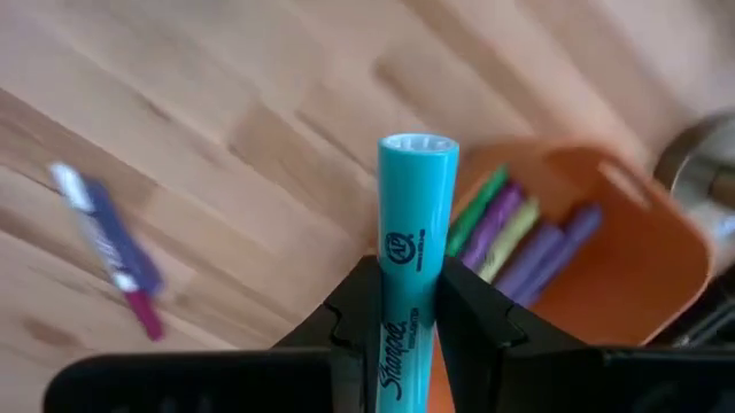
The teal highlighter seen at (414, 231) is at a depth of 0.082 metres.
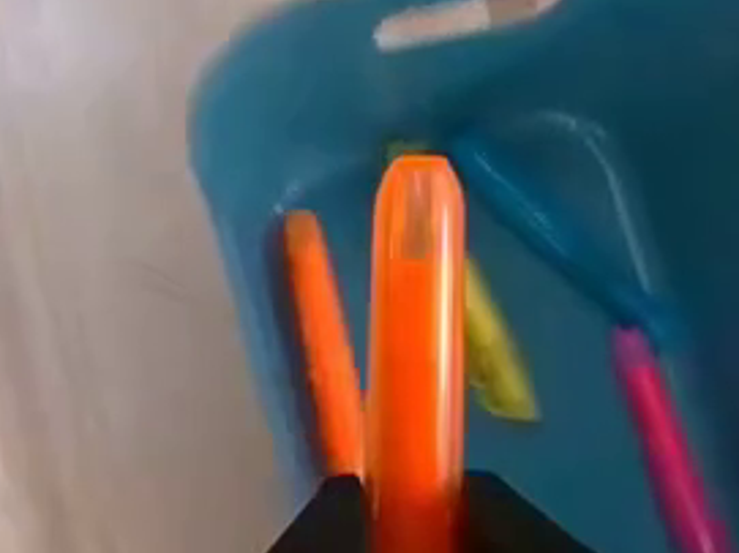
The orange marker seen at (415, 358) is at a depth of 0.099 metres.
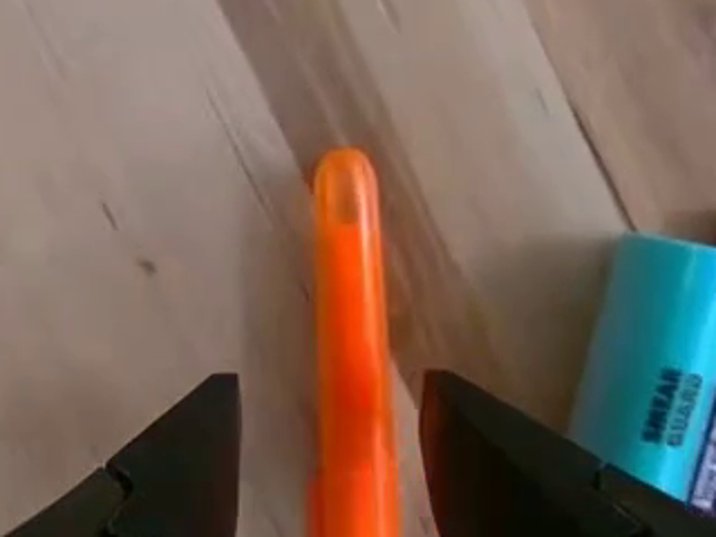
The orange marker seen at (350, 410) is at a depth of 0.118 metres.
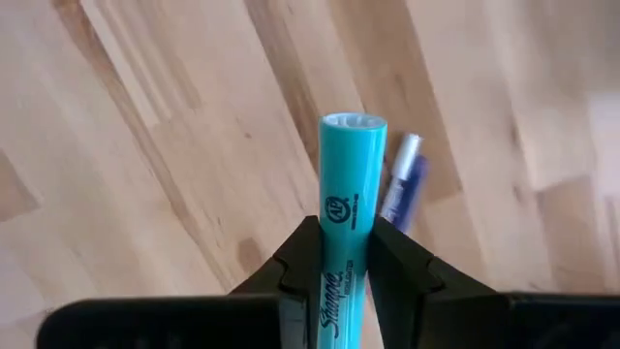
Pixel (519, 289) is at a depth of 0.231 metres.
